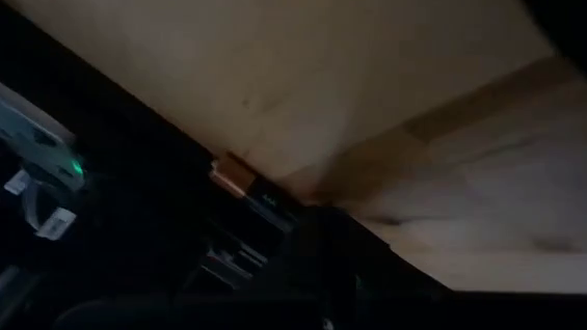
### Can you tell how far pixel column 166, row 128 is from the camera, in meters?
It's 0.103 m away.

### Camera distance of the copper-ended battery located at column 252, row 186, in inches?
About 3.9 in from the camera.

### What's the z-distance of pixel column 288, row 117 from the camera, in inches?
Pixel column 288, row 117 sits about 2.8 in away.

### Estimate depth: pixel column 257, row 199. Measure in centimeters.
It's about 10.1 cm away.

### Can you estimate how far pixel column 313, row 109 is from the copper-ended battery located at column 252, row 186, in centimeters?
Roughly 4.2 cm.

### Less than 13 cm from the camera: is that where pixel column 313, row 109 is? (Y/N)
Y

